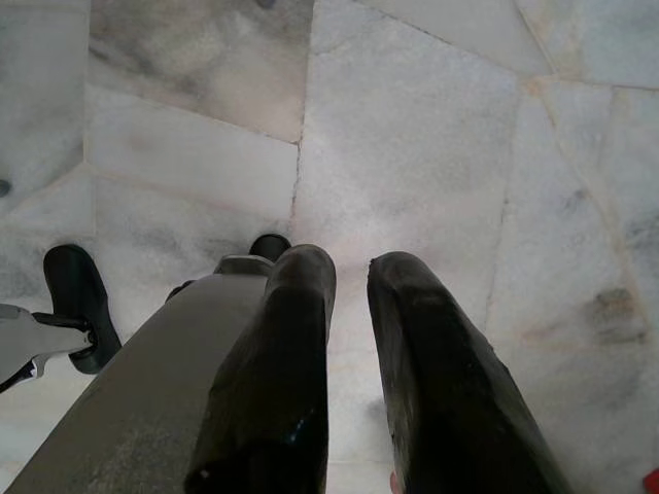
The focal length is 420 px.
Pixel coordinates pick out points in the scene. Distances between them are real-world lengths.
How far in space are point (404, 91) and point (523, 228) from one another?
27.6 cm

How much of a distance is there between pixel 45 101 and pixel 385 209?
1.650ft

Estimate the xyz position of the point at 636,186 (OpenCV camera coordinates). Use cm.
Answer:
(47.2, -8.4, 63.7)

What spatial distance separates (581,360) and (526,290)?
0.153m

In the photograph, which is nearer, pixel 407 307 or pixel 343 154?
pixel 407 307

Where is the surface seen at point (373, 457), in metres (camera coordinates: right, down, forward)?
(0.072, 0.350, 0.675)

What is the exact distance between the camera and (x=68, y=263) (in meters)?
0.592

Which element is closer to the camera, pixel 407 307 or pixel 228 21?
pixel 407 307

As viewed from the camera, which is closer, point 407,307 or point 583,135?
point 407,307

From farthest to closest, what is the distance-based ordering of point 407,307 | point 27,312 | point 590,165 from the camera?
point 590,165, point 27,312, point 407,307

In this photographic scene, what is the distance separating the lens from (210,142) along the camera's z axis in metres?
0.600

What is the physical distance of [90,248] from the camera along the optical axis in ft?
1.999

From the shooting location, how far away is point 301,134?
60.3 cm

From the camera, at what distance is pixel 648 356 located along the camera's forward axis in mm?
673

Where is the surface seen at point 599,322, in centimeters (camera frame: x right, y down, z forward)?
(43.3, 13.0, 66.3)

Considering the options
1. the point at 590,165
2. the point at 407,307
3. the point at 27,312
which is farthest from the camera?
the point at 590,165

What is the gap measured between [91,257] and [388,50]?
20.69 inches

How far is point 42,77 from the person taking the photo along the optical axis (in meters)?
0.578

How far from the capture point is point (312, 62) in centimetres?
59.1

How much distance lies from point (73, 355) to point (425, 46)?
671 mm

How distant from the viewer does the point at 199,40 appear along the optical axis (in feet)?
1.909

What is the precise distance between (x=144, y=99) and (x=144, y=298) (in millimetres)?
289

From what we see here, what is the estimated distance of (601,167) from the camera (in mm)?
630
